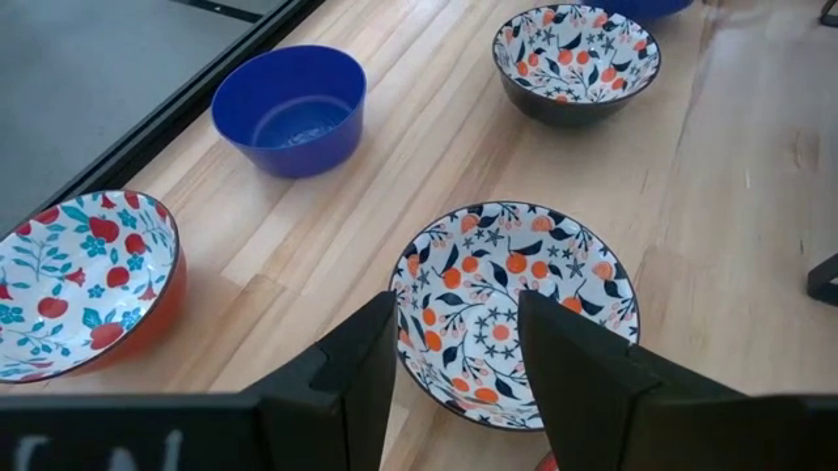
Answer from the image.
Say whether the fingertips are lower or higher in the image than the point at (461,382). higher
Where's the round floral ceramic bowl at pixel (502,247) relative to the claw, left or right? right
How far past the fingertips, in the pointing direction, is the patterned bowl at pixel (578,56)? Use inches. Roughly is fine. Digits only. 11
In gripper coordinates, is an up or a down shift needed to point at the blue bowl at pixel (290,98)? up
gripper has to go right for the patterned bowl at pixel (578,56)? yes
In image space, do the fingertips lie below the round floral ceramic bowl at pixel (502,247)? yes
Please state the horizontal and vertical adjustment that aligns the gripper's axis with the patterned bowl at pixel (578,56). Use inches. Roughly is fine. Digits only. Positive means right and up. 5, 3
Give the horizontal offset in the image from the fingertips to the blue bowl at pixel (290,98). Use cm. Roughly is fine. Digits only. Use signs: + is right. -13
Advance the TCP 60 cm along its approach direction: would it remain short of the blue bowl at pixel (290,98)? no
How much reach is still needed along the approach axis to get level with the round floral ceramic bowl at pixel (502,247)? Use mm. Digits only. 141
